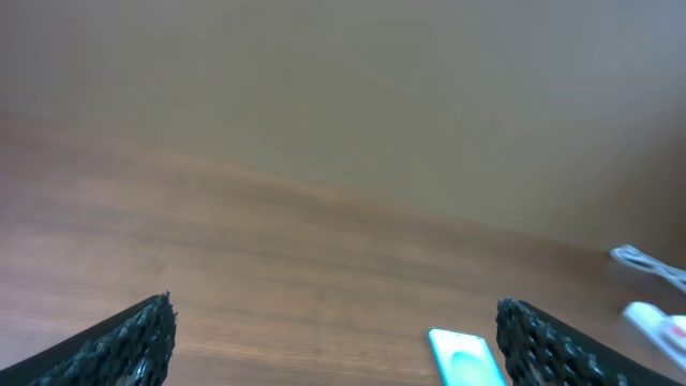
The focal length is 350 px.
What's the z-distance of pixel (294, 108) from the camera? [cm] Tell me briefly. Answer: Close to 58.3 centimetres.
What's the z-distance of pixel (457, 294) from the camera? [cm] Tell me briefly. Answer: Close to 47.5 centimetres.
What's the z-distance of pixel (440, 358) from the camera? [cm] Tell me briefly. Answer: Close to 35.3 centimetres.
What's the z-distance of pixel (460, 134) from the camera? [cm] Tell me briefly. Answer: Close to 63.1 centimetres.
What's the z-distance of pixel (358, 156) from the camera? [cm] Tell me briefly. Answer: Close to 63.2 centimetres.
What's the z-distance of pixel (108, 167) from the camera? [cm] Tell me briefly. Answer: Close to 49.3 centimetres.
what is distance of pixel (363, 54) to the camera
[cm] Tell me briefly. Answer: Roughly 55.3 centimetres.
